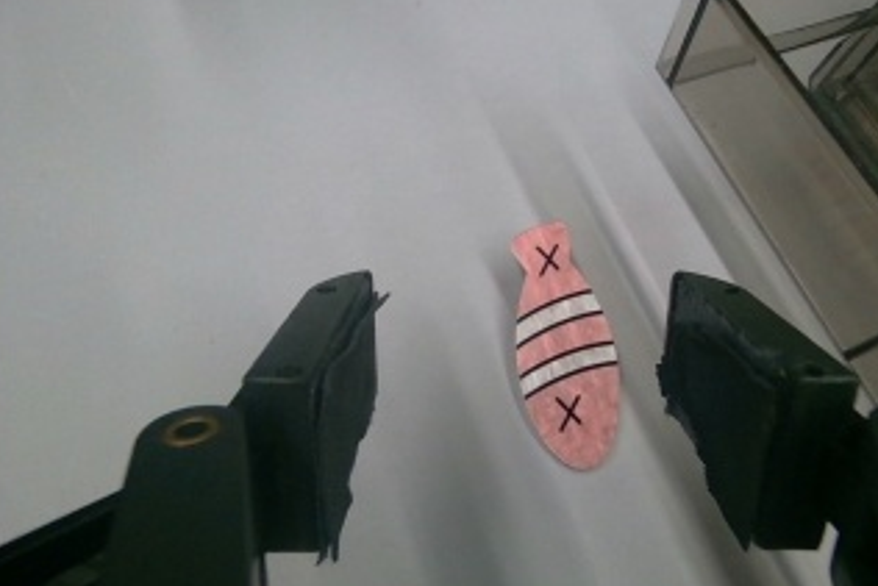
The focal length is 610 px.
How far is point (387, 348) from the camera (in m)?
0.143
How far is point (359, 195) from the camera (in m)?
0.161
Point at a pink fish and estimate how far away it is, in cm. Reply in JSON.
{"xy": [568, 362], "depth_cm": 13.9}
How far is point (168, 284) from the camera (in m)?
0.145
